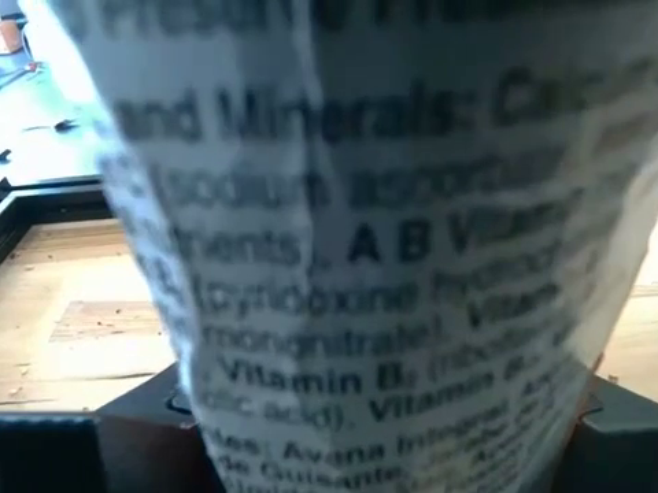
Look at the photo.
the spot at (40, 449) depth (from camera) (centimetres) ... 3.5
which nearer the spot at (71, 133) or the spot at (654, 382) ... spot at (654, 382)
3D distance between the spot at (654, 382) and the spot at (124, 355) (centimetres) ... 20.5
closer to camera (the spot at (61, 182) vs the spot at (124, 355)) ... spot at (124, 355)
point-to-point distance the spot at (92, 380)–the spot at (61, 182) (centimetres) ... 15.1
